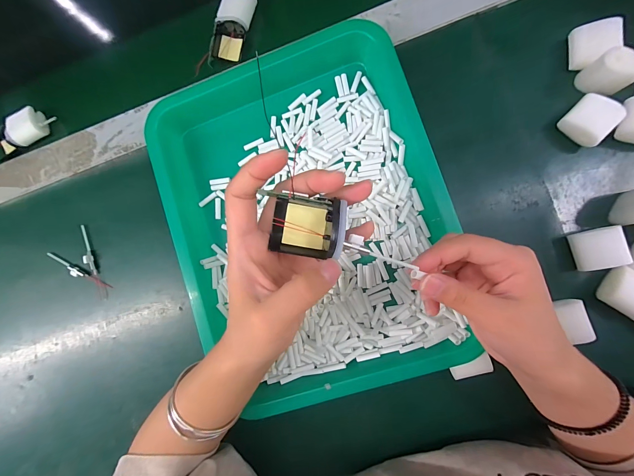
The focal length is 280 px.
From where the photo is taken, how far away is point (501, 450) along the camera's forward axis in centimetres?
22.8

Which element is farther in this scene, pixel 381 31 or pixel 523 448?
pixel 381 31

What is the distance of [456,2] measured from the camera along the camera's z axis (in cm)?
28.9

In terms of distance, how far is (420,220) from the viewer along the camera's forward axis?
0.27 metres

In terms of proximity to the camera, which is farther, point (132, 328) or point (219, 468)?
point (132, 328)

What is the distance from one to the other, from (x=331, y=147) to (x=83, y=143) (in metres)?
0.30

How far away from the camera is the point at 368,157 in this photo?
287 millimetres

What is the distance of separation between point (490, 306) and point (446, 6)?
30.4cm

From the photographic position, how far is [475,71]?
0.903 ft

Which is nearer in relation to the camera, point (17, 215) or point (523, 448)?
point (523, 448)

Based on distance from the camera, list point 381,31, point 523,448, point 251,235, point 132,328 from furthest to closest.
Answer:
1. point 132,328
2. point 381,31
3. point 523,448
4. point 251,235

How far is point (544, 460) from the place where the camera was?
0.21m

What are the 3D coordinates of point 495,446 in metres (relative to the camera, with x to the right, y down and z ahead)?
(0.149, 0.174, 0.236)

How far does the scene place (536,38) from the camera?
27.4 centimetres

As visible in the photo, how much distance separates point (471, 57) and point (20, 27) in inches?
38.68

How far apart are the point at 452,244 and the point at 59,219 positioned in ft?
1.38

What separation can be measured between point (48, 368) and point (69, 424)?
6.9 centimetres

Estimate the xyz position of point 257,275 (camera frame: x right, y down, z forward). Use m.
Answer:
(-0.034, 0.021, 0.160)

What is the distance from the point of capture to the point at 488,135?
27.5cm

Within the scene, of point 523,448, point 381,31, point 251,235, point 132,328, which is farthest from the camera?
point 132,328

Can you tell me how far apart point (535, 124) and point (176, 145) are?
365 millimetres

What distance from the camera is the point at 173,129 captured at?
1.000 ft

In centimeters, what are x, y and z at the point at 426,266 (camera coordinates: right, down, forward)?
(7.1, 1.8, 18.3)
